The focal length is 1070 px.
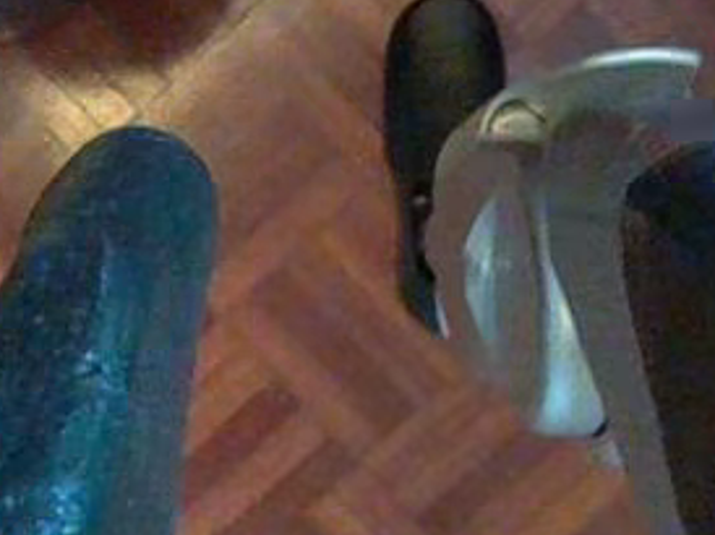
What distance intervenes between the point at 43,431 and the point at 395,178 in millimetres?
553

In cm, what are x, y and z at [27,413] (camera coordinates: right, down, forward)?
(-1.9, 0.8, 6.3)

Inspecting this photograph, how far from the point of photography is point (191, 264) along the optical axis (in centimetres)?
8.7

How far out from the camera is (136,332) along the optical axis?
0.231 feet

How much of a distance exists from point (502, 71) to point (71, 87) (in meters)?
0.25

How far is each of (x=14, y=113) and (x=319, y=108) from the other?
0.18 m

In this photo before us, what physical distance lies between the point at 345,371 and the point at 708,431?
565mm

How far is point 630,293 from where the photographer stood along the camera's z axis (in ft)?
0.36

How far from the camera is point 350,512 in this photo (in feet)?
2.19

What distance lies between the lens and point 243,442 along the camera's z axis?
2.159 ft

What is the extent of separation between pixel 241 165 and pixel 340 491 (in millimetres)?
209

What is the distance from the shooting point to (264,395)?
65.2 centimetres

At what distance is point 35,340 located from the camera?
67 mm

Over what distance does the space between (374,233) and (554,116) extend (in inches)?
13.52

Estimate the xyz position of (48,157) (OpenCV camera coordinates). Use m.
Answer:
(-0.185, -0.065, 0.623)

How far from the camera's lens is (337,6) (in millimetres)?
605

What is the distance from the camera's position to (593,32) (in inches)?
23.90

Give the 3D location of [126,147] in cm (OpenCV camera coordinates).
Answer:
(-2.1, -1.1, 9.3)
